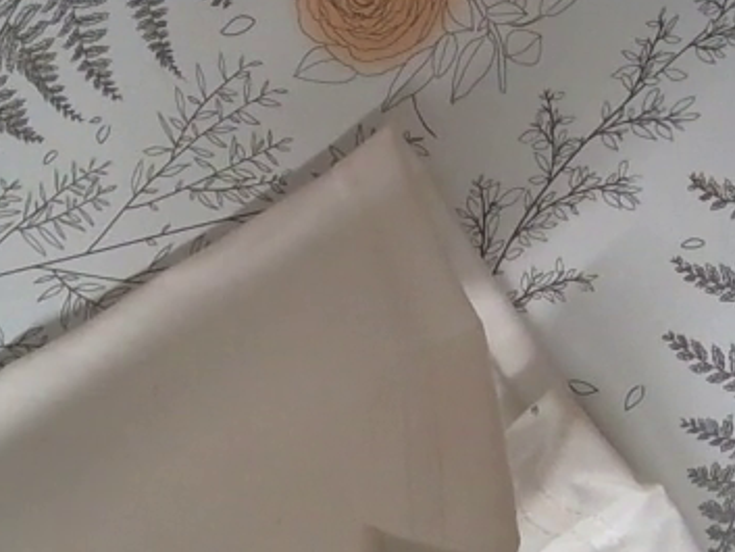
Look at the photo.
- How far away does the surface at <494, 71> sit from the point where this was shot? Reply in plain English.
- It's 202 mm away.
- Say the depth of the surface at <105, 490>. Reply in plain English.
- Approximately 210 mm.
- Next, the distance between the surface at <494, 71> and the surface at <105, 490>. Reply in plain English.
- Just about 146 mm.
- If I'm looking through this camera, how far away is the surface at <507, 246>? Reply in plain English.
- Roughly 200 mm.
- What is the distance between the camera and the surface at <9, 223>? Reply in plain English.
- Roughly 224 mm from the viewpoint.
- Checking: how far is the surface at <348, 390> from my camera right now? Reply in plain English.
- Looks like 200 mm.
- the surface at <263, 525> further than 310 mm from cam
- no
